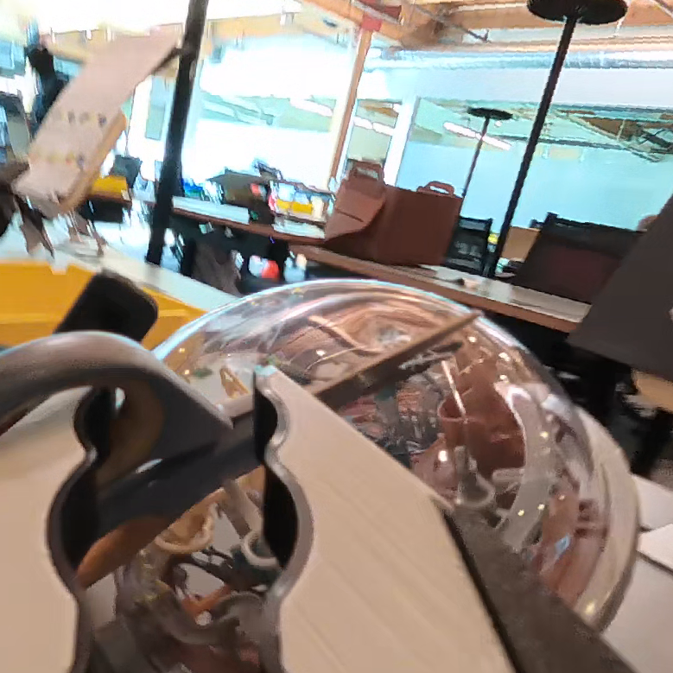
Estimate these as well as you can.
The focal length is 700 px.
Estimate the distance from the camera to the point at 377,287. Somewhere near 0.280 meters.
Estimate the distance from the camera to the point at 285,409. Somewhere near 0.119 meters.
Estimate the distance from the camera to the point at 174,392. Somewhere near 0.125 meters.
Estimate the distance from the camera to the point at 155,454. Somewhere near 0.132 meters.
Estimate the distance from the camera to the point at 447,396. Somewhere near 0.249 meters.
